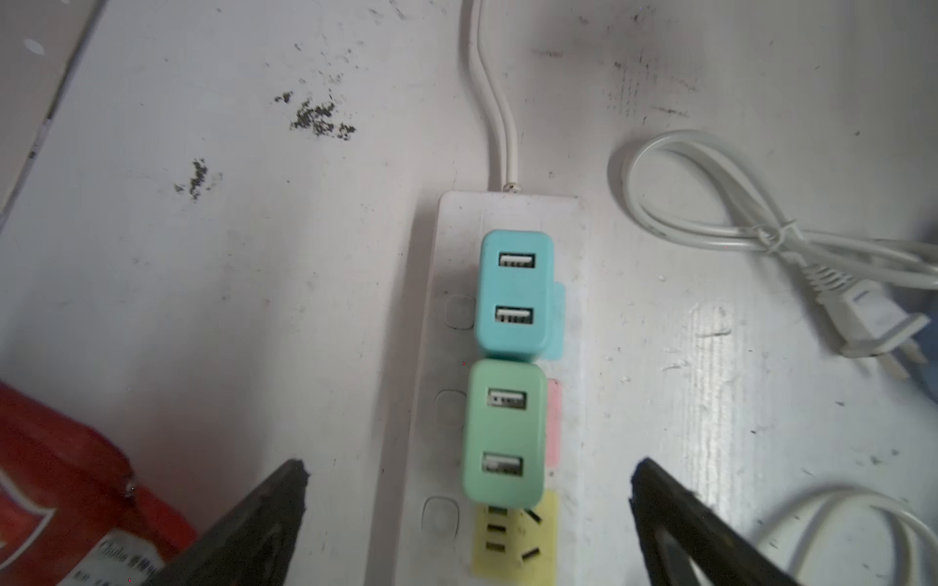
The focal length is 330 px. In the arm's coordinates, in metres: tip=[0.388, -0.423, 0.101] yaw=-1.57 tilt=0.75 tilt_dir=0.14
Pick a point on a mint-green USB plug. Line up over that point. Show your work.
Mint-green USB plug: at (506, 397)
Spot straight below the gripper: (467, 469)
Gap right in the picture ≈ 0.013 m
Gap up in the picture ≈ 0.020 m
Picture right, in the arm's axes = (cos(yaw), sin(yaw)) = (cos(-1.57), sin(-1.57)) = (0.001, -1.000)
Picture up, in the arm's axes = (-sin(yaw), cos(yaw)) = (1.000, 0.001)
Move = gap right * picture right + gap up * picture up = 0.013 * (0.001, -1.000) + 0.020 * (1.000, 0.001) = (0.020, -0.013) m
Goal = tip + move = (0.388, -0.423) + (0.020, -0.013) = (0.408, -0.436) m
Length of the move = sqrt(0.020^2 + (-0.013)^2) = 0.024 m
Lined up before the move (within 0.02 m)? 0.024 >= 0.02, so no
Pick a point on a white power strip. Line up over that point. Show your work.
White power strip: at (437, 511)
Spot straight below the gripper: (467, 469)
Gap right in the picture ≈ -0.018 m
Gap up in the picture ≈ -0.025 m
Picture right, in the arm's axes = (cos(yaw), sin(yaw)) = (cos(-1.57), sin(-1.57)) = (0.001, -1.000)
Picture up, in the arm's axes = (-sin(yaw), cos(yaw)) = (1.000, 0.001)
Move = gap right * picture right + gap up * picture up = -0.018 * (0.001, -1.000) + (-0.025) * (1.000, 0.001) = (-0.025, 0.018) m
Goal = tip + move = (0.388, -0.423) + (-0.025, 0.018) = (0.363, -0.405) m
Length of the move = sqrt((-0.025)^2 + 0.018^2) = 0.031 m
Lined up before the move (within 0.02 m)? 0.031 >= 0.02, so no
